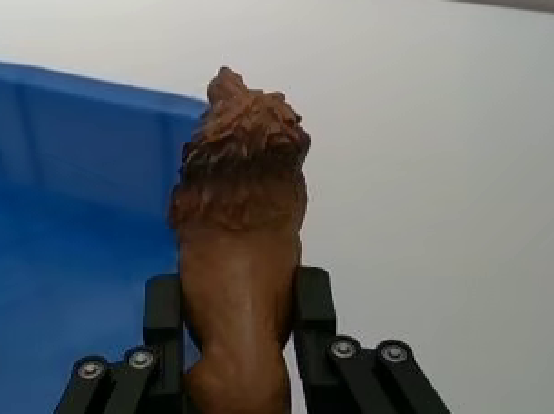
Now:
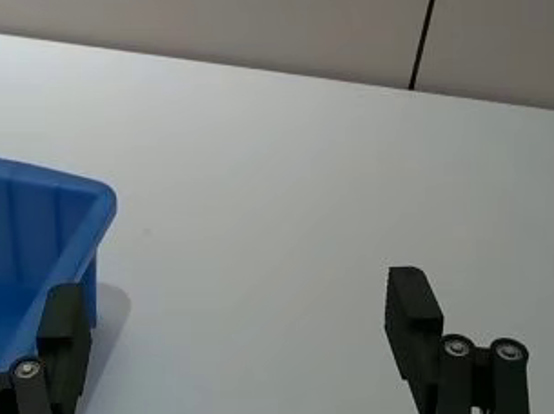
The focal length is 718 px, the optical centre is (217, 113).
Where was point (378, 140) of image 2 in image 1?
[549, 70]
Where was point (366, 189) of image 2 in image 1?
[537, 125]
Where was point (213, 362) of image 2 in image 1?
[376, 307]
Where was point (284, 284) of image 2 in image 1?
[450, 226]
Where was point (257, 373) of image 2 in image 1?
[424, 321]
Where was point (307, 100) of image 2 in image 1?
[466, 26]
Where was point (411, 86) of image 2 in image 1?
out of view
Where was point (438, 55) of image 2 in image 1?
out of view
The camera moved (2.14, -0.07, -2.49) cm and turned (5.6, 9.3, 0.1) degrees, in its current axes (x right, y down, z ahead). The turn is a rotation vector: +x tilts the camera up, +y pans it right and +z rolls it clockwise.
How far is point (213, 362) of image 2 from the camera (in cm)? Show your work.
Same point in image 1: (376, 307)
Lens distortion: small
With the camera's turn undone = (376, 307) rotated by (-5.6, -9.3, -0.1) degrees = (260, 379)
Shift in x = 260 − 213 = 47 px
Pixels from centre = 260 − 217 = 43 px
Depth = (focal length × move right − pixels from centre × move ahead) / shift = (718 × 2.14 − 43 × (-2.49)) / 47 = (1536.52 − (-107.07)) / 47 = 1643.59 / 47 = 35.0 cm
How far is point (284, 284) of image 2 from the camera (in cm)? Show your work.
Same point in image 1: (450, 226)
Lens distortion: small
With the camera's turn undone = (450, 226) rotated by (-5.6, -9.3, -0.1) degrees = (330, 293)
Shift in x = 330 − 284 = 46 px
Pixels from centre = 330 − 217 = 113 px
Depth = (focal length × move right − pixels from centre × move ahead) / shift = (718 × 2.14 − 113 × (-2.49)) / 46 = (1536.52 − (-281.37)) / 46 = 1817.89 / 46 = 39.5 cm
